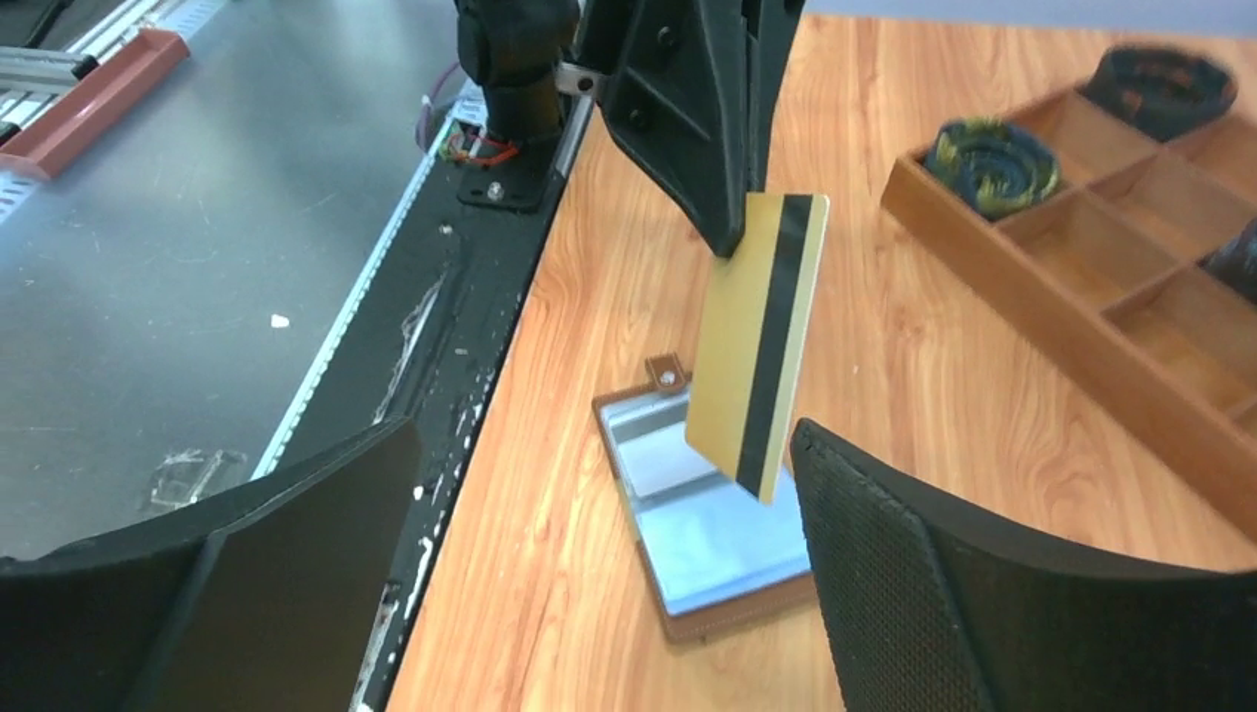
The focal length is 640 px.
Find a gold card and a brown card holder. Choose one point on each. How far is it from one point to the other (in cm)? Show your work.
Gold card: pixel (761, 288), depth ≈ 18.6 cm
Brown card holder: pixel (740, 611), depth ≈ 33.4 cm
Offset across the image ≈ 15.6 cm
Depth offset = 33.4 - 18.6 = 14.8 cm
Distance = √(offset across the image² + depth offset²) = √(15.6² + 14.8²) = 21.5 cm
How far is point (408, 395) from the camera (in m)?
0.428
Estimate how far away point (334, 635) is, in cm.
11.0
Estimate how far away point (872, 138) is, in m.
0.562
